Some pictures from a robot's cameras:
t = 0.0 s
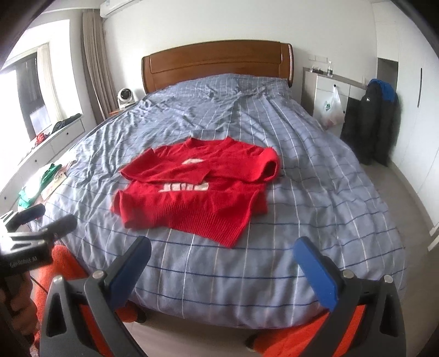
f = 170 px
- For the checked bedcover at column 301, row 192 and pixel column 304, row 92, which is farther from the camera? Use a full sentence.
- When the checked bedcover at column 301, row 192 and pixel column 304, row 92 are compared by camera distance, the farther is pixel column 304, row 92.
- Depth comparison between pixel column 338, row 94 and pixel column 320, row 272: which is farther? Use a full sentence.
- Of the pair pixel column 338, row 94 and pixel column 320, row 272, the one farther out is pixel column 338, row 94.
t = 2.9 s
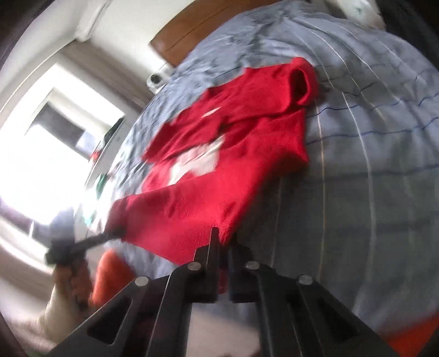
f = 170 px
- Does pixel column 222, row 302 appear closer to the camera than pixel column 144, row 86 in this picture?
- Yep.
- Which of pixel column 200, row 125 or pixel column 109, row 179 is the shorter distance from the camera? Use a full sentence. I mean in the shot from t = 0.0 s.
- Of pixel column 200, row 125 and pixel column 109, row 179, the lower depth value goes to pixel column 109, row 179.
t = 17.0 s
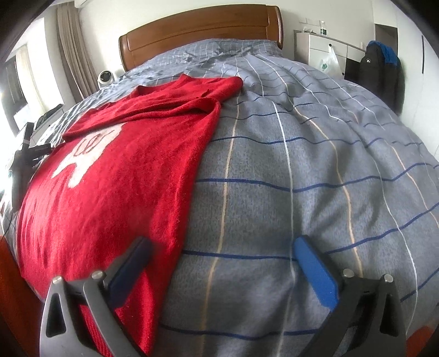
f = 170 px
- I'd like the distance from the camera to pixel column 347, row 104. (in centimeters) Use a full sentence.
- Pixel column 347, row 104 appears at a camera distance of 20.1 cm.
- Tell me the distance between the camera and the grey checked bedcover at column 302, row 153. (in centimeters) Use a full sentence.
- Seen from the camera, the grey checked bedcover at column 302, row 153 lies at a depth of 12.4 cm.
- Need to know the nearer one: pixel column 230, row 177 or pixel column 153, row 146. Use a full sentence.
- For pixel column 230, row 177 versus pixel column 153, row 146, closer to the camera is pixel column 230, row 177.
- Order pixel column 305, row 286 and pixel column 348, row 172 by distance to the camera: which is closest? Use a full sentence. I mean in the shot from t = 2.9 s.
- Between pixel column 348, row 172 and pixel column 305, row 286, the nearer to the camera turns out to be pixel column 305, row 286.
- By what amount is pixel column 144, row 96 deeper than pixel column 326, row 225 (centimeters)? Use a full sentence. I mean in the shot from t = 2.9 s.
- With pixel column 326, row 225 set to zero depth, pixel column 144, row 96 sits at 189.3 cm.
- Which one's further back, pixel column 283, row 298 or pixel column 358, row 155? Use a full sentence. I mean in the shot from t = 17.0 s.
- Depth comparison of pixel column 283, row 298 and pixel column 358, row 155: the farther is pixel column 358, row 155.
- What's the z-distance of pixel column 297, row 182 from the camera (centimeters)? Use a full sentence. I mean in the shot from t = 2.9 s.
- The image puts pixel column 297, row 182 at a depth of 16.5 cm.
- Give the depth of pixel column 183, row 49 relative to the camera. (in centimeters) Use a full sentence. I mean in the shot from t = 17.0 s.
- Relative to the camera, pixel column 183, row 49 sits at a depth of 102.5 cm.
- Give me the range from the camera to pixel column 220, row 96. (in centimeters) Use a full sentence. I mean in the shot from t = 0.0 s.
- The camera is separated from pixel column 220, row 96 by 118.0 cm.
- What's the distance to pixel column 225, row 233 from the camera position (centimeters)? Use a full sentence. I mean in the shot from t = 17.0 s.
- Looking through the camera, pixel column 225, row 233 is about 9.4 cm away.
